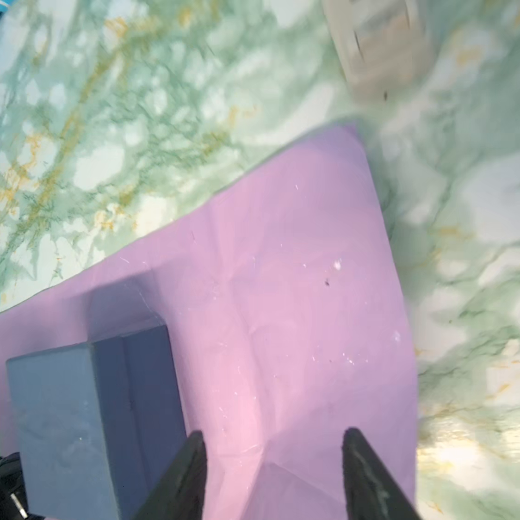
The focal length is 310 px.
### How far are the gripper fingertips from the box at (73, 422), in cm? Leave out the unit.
21.7

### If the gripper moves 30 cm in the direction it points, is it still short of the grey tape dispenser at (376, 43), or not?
no

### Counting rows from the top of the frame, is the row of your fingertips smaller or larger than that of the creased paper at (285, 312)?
larger

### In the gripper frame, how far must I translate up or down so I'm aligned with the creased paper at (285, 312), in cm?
down 4.4

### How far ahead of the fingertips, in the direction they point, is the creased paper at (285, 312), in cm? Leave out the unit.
13.2

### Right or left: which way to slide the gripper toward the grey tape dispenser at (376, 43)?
right

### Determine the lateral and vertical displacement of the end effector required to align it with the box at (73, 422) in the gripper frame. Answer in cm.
left 15.2; down 11.6

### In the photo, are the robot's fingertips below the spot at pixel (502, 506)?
no

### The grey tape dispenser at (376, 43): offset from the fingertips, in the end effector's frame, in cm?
right 5.5; up 11.4; forward 13.2

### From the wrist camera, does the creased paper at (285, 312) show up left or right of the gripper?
right

